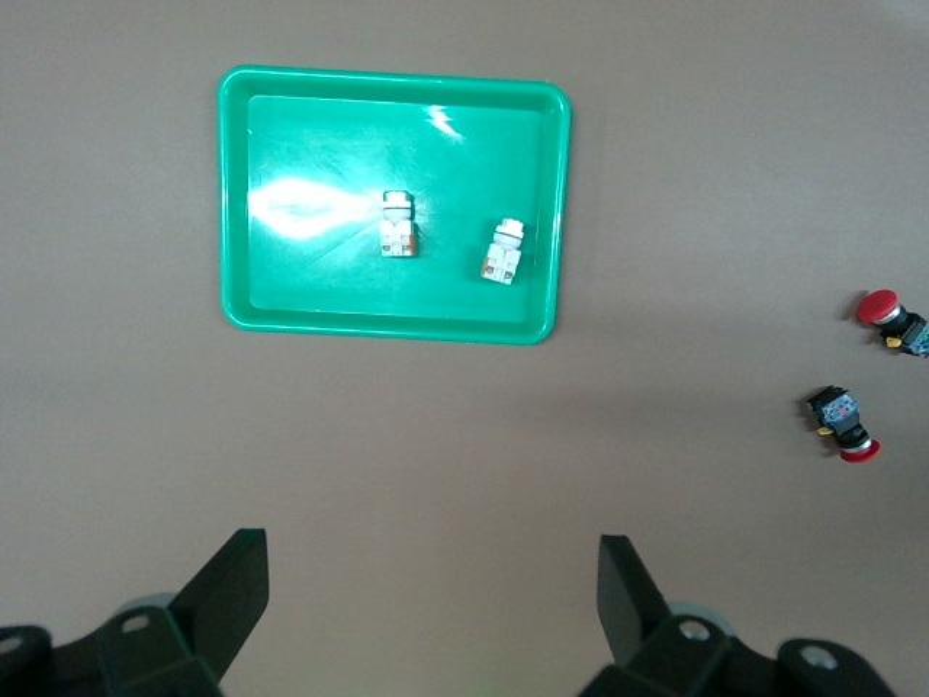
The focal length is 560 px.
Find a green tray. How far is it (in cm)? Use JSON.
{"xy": [314, 141], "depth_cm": 56.0}
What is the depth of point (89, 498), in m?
0.625
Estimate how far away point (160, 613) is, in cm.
11.1
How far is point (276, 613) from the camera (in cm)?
65.4
